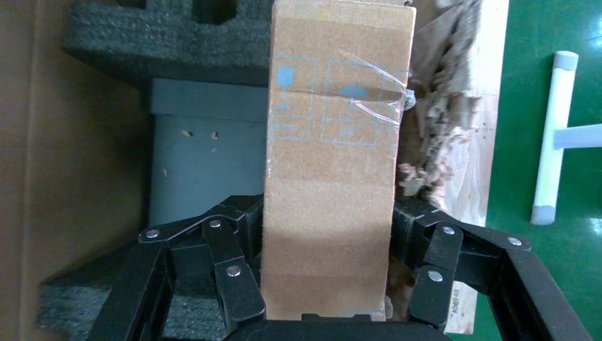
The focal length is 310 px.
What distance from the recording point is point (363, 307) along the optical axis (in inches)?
5.04

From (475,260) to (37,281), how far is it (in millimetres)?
349

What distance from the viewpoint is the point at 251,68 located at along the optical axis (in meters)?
0.288

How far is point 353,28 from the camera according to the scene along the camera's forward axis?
0.377 ft

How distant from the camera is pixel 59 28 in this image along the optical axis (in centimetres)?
28.1

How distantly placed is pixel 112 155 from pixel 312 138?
327 mm

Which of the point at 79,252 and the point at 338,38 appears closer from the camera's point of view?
the point at 338,38

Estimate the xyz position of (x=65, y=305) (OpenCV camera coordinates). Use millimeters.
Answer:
(-219, 121, 282)

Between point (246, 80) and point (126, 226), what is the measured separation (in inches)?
9.41

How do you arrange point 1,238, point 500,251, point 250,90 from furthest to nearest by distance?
point 250,90, point 1,238, point 500,251

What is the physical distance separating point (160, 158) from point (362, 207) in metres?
0.326

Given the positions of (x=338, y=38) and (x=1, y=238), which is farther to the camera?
(x=1, y=238)

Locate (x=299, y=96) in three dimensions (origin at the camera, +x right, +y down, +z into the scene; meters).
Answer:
(-0.001, -0.030, 0.118)

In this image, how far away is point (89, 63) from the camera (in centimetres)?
30.7

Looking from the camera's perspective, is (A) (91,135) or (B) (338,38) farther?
(A) (91,135)

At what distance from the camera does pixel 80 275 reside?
30.4cm

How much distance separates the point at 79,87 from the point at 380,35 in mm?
319

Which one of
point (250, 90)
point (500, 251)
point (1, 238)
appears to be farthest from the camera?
point (250, 90)

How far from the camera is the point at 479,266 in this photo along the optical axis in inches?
4.06

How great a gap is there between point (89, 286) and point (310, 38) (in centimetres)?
30.3

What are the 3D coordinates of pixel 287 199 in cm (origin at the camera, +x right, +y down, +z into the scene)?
(-0.6, 1.0, 12.2)

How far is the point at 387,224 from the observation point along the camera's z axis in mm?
125

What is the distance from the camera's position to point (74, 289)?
11.09 inches
